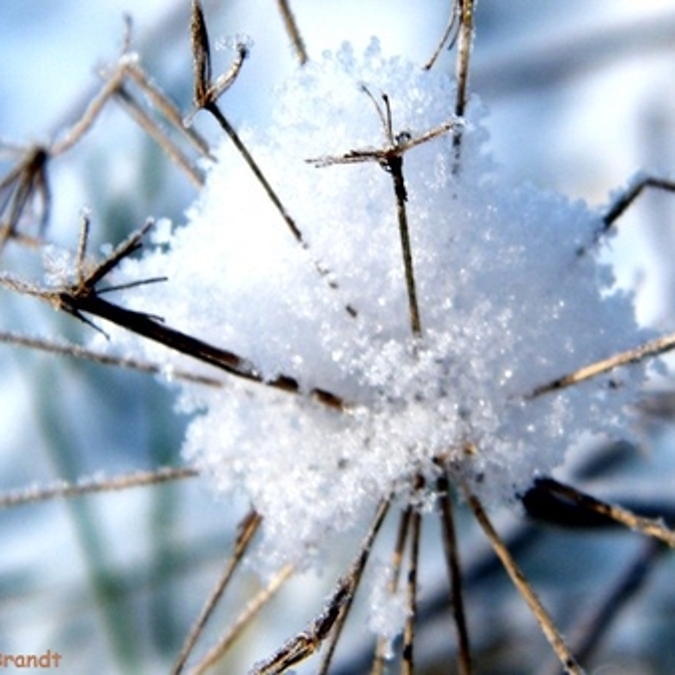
Seen from the camera, the dried plant stem located at [46, 344] lies at a depth of 5.6 inches.
The distance from pixel [30, 202] to the snow clump located at [372, 350] is 1.9 inches.
Of the two, the thin twig located at [140, 320] and pixel [502, 376], the farther is pixel [502, 376].
The snow clump located at [372, 350] has a depth from the camera of 5.7 inches.
Measured from the camera, the closer of pixel [30, 202] and pixel [410, 376] is pixel [410, 376].
The depth of pixel [546, 208] is 6.1 inches.
A string stretched from the dried plant stem located at [46, 344] to the thin twig located at [140, 320] would measure 0.7 inches.
